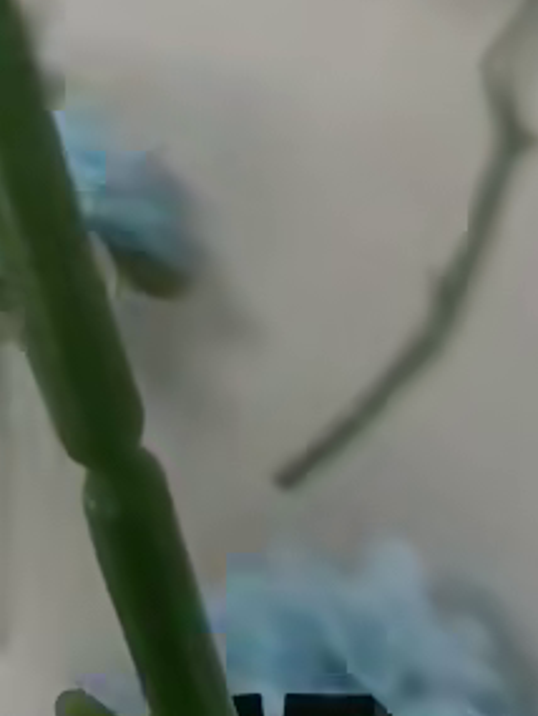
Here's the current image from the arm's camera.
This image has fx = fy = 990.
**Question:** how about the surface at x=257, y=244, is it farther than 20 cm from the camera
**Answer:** Yes

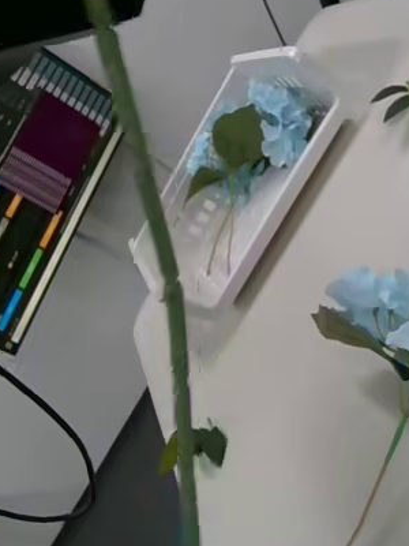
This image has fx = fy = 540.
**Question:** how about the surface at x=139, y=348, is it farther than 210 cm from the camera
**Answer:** No

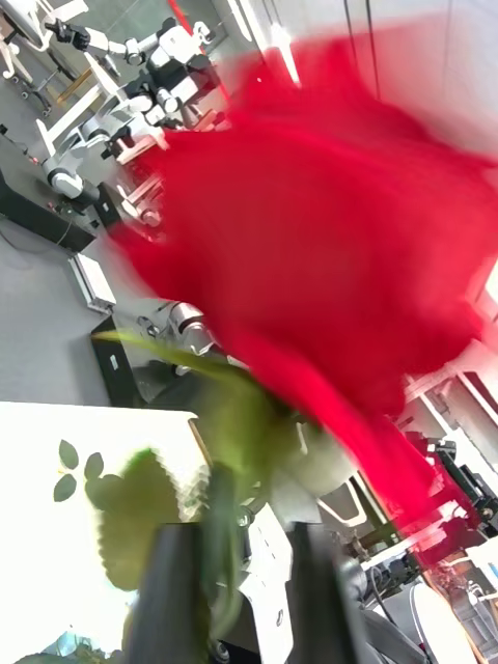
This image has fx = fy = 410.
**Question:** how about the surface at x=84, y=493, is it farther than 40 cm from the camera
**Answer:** Yes

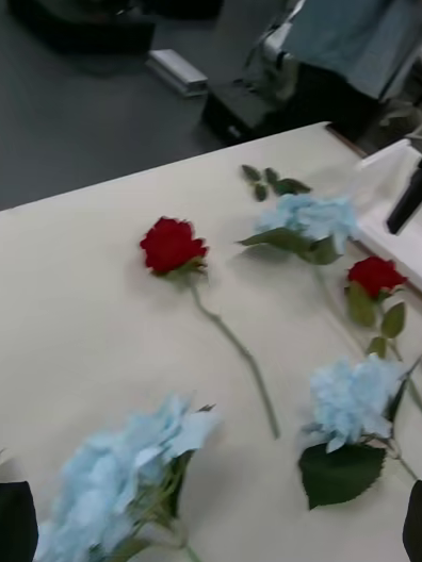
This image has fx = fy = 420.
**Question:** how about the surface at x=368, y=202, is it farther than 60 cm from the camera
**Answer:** Yes

